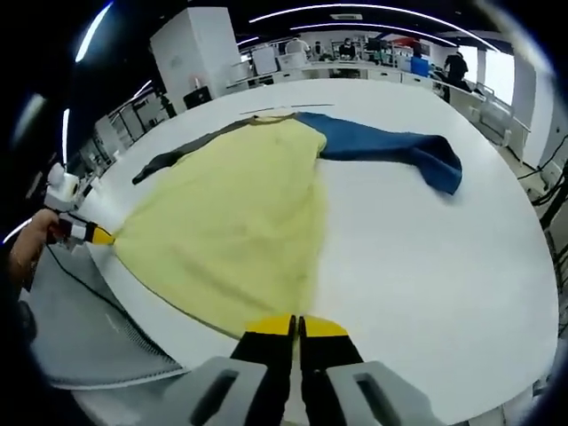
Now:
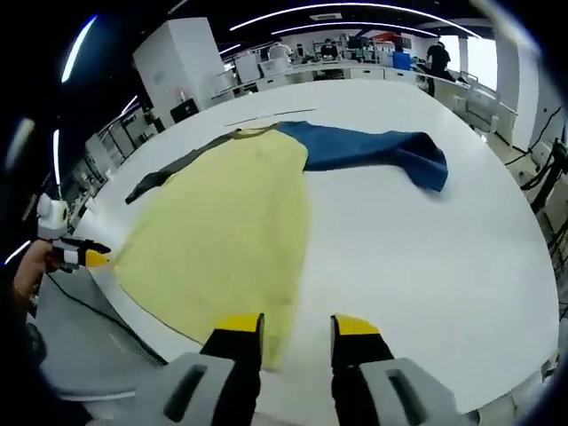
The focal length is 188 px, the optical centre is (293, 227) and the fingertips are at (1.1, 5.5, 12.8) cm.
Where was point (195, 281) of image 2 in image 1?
[201, 261]
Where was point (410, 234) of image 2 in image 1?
[423, 234]
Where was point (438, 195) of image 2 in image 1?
[451, 199]
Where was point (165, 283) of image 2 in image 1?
[168, 261]
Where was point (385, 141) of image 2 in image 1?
[402, 140]
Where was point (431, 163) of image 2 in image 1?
[446, 166]
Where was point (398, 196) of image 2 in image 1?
[413, 195]
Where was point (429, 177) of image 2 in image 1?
[443, 180]
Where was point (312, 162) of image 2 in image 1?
[329, 152]
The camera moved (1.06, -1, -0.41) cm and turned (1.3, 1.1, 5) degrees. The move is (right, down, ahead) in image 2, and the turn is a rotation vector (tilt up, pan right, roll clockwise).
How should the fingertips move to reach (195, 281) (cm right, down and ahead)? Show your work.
Match in image 1: (201, 261)
Lens distortion: too large to triangulate
Depth by eye ≈ 17.8 cm
Right of the camera ≈ -10.6 cm
Down from the camera ≈ 5.9 cm
Offset = (right, down, depth) − fingertips = (-10.6, 5.9, 17.8) − (1.1, 5.5, 12.8) = (-11.7, 0.4, 5.0) cm
Between the fingers? no
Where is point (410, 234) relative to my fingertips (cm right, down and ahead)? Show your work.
Match in image 1: (423, 234)
Lens distortion: too large to triangulate
Depth by eye ≈ 15.9 cm
Right of the camera ≈ 11.5 cm
Down from the camera ≈ 0.8 cm
Offset = (right, down, depth) − fingertips = (11.5, 0.8, 15.9) − (1.1, 5.5, 12.8) = (10.4, -4.7, 3.1) cm
Between the fingers? no
